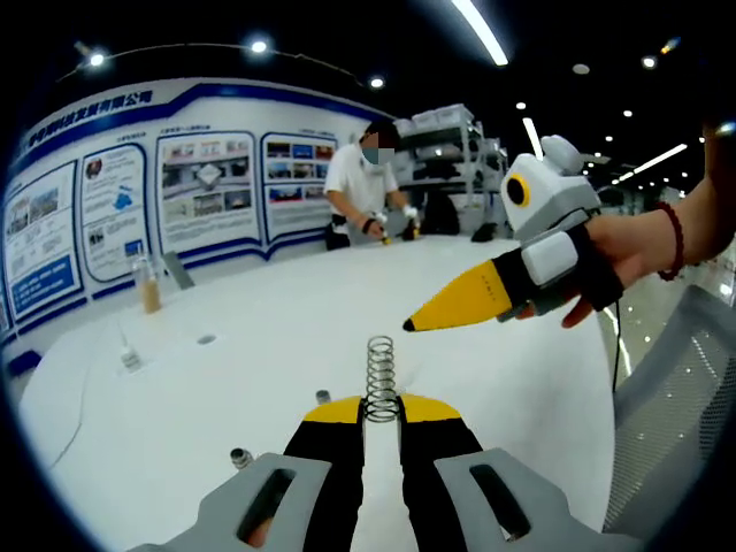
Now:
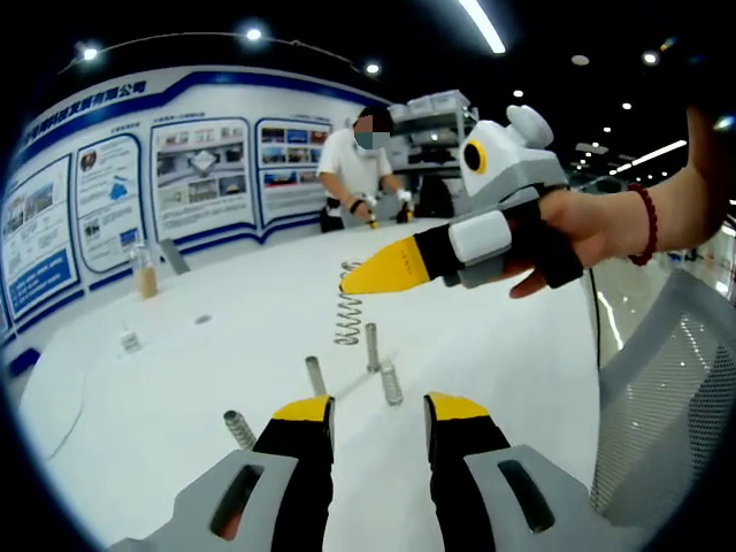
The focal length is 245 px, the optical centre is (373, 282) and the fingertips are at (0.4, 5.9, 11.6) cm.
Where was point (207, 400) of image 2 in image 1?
[211, 427]
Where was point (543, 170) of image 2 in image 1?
[580, 196]
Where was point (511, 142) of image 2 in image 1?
[550, 173]
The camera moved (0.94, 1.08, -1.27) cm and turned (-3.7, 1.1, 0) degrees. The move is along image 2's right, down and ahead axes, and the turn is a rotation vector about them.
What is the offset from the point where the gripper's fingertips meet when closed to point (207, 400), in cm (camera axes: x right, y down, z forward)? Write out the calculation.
In image 1: (211, 427)
Lens distortion: too large to triangulate
Estimated depth ≈ 20.6 cm
Right of the camera ≈ -18.9 cm
Down from the camera ≈ 13.5 cm
From the fingertips = (right, down, depth) − fingertips = (-18.9, 13.5, 20.6) − (0.4, 5.9, 11.6) = (-19.3, 7.6, 9.0) cm
Between the fingers? no
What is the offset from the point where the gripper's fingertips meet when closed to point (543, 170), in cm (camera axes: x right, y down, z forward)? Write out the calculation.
In image 1: (580, 196)
Lens distortion: too large to triangulate
Estimated depth ≈ 12.4 cm
Right of the camera ≈ 11.5 cm
Down from the camera ≈ -7.6 cm
From the fingertips = (right, down, depth) − fingertips = (11.5, -7.6, 12.4) − (0.4, 5.9, 11.6) = (11.1, -13.5, 0.8) cm
Between the fingers? no
